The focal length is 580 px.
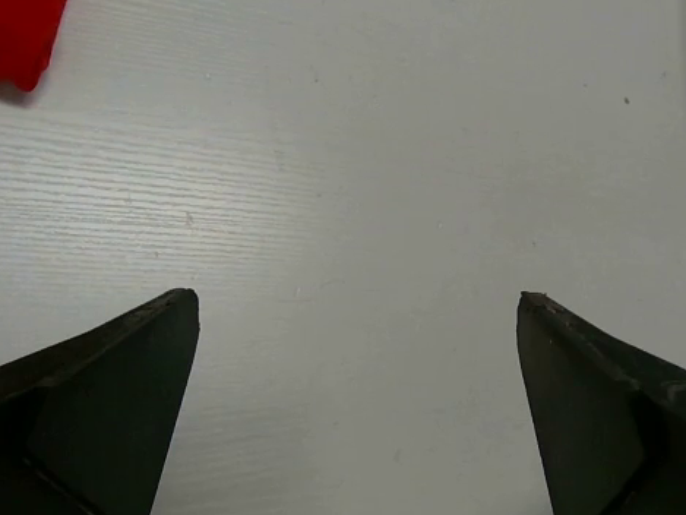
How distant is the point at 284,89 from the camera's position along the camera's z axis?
0.35 metres

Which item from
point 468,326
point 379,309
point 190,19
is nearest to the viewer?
point 190,19

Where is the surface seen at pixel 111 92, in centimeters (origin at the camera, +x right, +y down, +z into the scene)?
(-12.1, -8.6, 30.4)

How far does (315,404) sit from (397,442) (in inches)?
2.46

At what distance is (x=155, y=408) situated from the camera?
126mm

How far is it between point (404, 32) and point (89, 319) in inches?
10.74

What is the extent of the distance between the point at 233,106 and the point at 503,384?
0.859ft

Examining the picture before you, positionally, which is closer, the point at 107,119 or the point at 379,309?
the point at 107,119

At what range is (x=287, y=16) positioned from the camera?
35.5 centimetres

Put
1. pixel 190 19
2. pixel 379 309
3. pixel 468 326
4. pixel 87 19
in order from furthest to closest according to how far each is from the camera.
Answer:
pixel 468 326 → pixel 379 309 → pixel 190 19 → pixel 87 19

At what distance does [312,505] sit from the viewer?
0.33 m

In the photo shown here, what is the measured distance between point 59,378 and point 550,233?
0.41 m

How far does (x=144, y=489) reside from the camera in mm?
121

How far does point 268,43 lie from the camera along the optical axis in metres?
0.35

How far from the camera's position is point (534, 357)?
13.1 cm

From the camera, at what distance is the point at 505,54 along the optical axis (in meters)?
0.44

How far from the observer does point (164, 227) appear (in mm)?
310

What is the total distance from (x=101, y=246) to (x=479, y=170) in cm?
25.8

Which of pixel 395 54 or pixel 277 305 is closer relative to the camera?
pixel 277 305

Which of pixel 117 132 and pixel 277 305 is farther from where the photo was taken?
pixel 277 305

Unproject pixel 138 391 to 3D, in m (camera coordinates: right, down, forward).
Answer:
(-0.041, 0.027, 0.117)

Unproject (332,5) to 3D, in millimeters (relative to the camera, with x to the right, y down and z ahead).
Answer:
(-6, -165, 370)

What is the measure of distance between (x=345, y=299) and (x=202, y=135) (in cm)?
12.8
